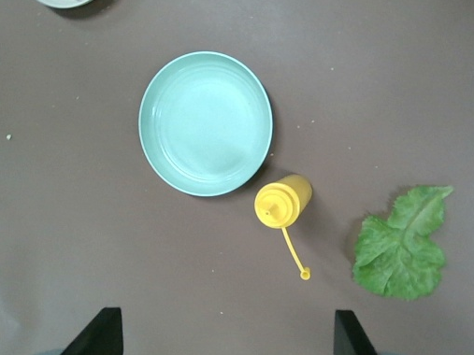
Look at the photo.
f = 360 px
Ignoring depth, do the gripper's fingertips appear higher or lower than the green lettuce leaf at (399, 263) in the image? The gripper's fingertips are lower in the image.
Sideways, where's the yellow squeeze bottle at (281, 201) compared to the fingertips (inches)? Roughly 1.5 inches to the right.
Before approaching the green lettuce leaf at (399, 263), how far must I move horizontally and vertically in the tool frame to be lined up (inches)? The gripper should go 8.0 inches to the right and 3.1 inches down.
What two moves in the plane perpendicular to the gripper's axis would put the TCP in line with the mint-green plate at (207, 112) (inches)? To line the gripper up with the mint-green plate at (207, 112) in its own frame, it should move 2.2 inches to the left and 4.9 inches up.
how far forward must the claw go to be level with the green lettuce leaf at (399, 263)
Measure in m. Roughly 0.303 metres ahead of the tips.
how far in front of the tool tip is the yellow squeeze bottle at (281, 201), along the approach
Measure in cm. Still 19.7 centimetres.
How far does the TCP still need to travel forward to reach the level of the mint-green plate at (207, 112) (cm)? The mint-green plate at (207, 112) is 37.3 centimetres ahead.
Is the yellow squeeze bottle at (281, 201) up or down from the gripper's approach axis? Move up.
